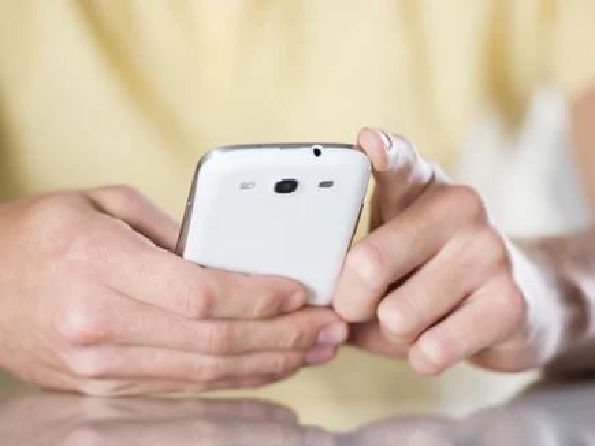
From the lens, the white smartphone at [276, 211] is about 55.0 centimeters away.
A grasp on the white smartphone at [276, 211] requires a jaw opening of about 7.1 centimeters.
